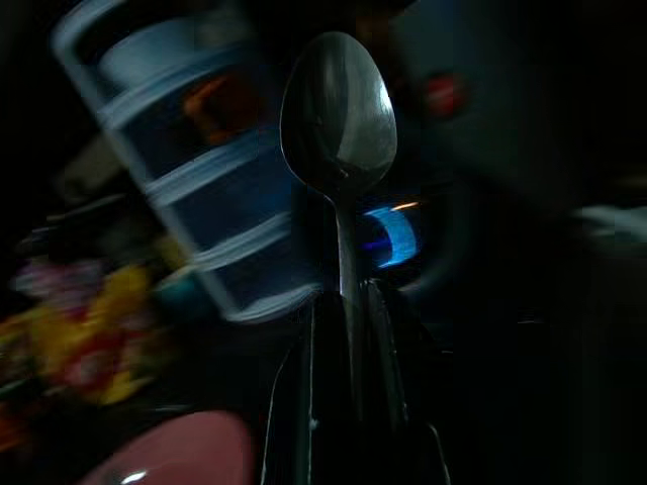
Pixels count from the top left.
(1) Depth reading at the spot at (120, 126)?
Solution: 44.9 cm.
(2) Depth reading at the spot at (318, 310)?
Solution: 9.1 cm.
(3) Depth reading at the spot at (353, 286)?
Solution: 10.3 cm.
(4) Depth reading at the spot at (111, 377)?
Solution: 55.6 cm.
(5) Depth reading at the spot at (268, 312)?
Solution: 49.9 cm.
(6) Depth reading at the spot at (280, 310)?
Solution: 49.7 cm.
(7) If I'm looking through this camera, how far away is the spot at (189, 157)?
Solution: 46.0 cm.
